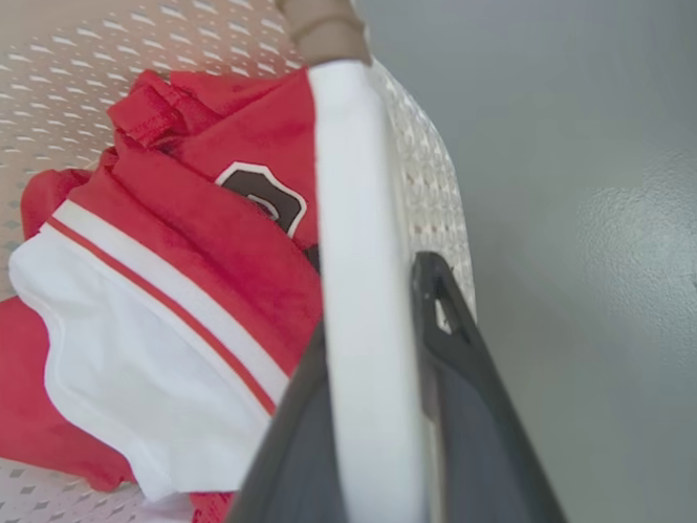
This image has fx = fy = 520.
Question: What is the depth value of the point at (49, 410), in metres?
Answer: 0.225

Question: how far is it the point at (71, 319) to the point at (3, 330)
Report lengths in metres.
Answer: 0.059

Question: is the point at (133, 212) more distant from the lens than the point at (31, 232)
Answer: no

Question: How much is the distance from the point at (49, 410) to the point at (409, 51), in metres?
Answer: 0.219

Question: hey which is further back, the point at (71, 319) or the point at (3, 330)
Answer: point at (3, 330)

